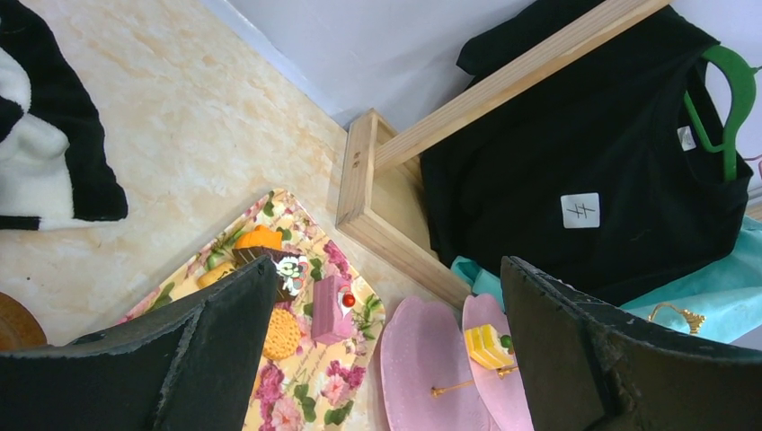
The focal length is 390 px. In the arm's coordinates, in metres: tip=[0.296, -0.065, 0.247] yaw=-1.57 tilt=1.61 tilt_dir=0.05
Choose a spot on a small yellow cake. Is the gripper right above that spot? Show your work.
Small yellow cake: at (488, 352)
Where the gripper would land: (128, 400)
Gap right in the picture ≈ 0.288 m
Gap up in the picture ≈ 0.095 m
Picture right, in the arm's axes = (cos(yaw), sin(yaw)) = (cos(-1.57), sin(-1.57)) = (0.001, -1.000)
Picture up, in the arm's axes = (-sin(yaw), cos(yaw)) = (1.000, 0.001)
Move = gap right · picture right + gap up · picture up = 0.288 · (0.001, -1.000) + 0.095 · (1.000, 0.001) = (0.095, -0.288) m
New position = tip + move = (0.296, -0.065) + (0.095, -0.288) = (0.391, -0.353) m
Length of the move = √(0.095² + (-0.288)²) = 0.303 m
Lined up (within 0.02 m)? 0.303 ≥ 0.02, so no
